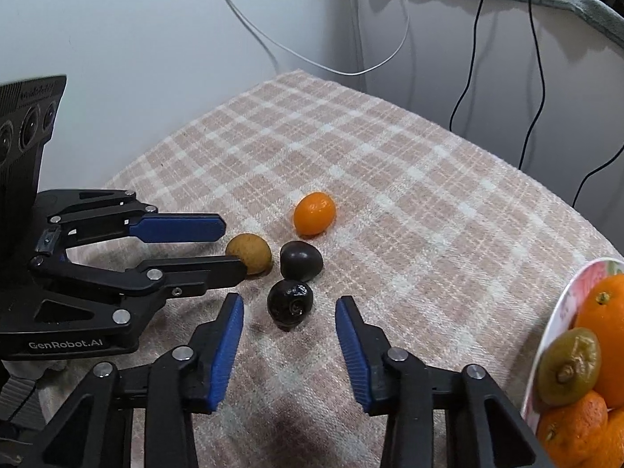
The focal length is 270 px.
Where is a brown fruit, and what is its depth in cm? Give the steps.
Pixel: (252, 251)
Endpoints: (235, 236), (268, 272)
Size in the image = sqrt((268 - 235)**2 + (272 - 236)**2) = 49 px
Real size ~ 2.9 cm
Distance = focal length * real size / size in the image = 270 * 2.9 / 49 = 16.0 cm
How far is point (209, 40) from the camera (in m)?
0.270
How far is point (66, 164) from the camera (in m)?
0.241
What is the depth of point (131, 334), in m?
0.084
